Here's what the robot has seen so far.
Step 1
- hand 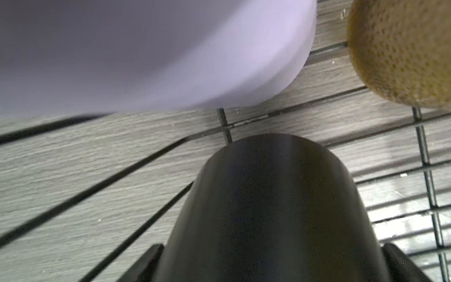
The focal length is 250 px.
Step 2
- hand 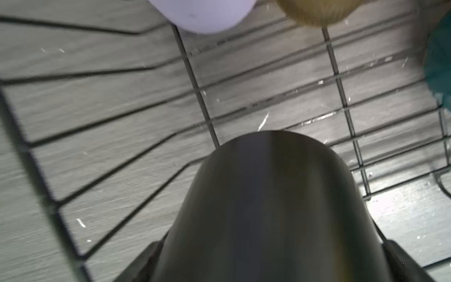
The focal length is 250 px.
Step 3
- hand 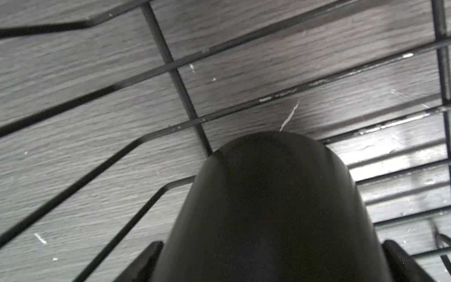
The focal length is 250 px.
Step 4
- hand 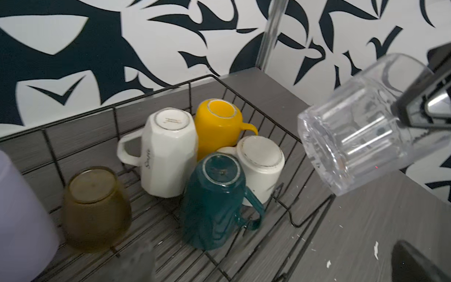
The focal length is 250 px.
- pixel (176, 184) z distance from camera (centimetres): 39.5
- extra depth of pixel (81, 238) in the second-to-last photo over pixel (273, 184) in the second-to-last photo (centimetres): 11.7
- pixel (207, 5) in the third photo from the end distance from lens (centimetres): 13.7
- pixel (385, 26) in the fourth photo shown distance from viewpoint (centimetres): 56.2
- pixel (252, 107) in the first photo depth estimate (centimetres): 16.0
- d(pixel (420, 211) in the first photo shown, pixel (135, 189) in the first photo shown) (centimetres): 19.8
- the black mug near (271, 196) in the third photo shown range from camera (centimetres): 7.6
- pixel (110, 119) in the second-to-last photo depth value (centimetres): 15.2
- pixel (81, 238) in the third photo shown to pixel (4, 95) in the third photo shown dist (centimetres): 9.6
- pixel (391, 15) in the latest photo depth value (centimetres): 54.6
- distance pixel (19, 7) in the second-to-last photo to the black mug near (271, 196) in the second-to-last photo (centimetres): 15.0
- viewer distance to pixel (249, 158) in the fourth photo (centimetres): 38.1
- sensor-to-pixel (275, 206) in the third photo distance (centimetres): 7.4
